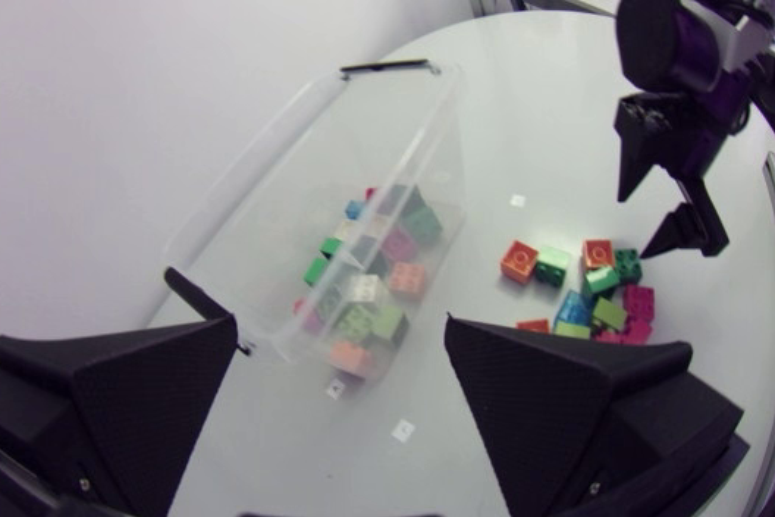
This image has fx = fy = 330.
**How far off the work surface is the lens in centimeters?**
Approx. 30.8 centimeters

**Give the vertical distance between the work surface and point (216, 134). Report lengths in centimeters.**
Approx. 12.7 centimeters

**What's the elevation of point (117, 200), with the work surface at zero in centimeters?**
Approx. 18.1 centimeters

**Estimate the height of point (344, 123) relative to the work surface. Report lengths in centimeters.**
Approx. 11.5 centimeters

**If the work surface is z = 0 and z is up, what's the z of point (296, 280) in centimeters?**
Approx. 3.3 centimeters

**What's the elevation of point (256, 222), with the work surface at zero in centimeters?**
Approx. 12.0 centimeters

